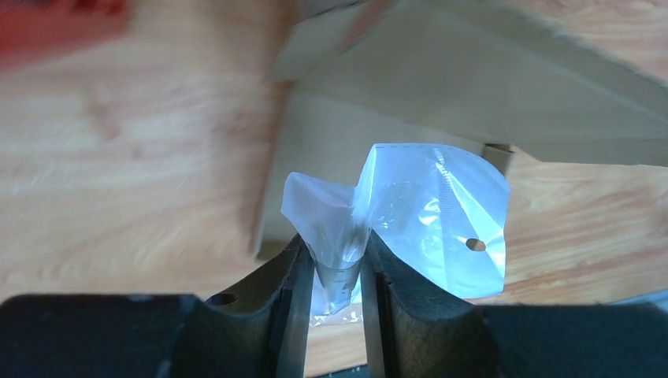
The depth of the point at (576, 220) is 39.2 centimetres.
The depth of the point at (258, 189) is 28.0 centimetres.
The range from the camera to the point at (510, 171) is 34.2 centimetres.
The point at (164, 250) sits 27.6 centimetres from the camera.
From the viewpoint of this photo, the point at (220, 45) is 23.8 centimetres away.
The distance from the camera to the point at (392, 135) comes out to 29.6 centimetres.
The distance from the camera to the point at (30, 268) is 25.4 centimetres.
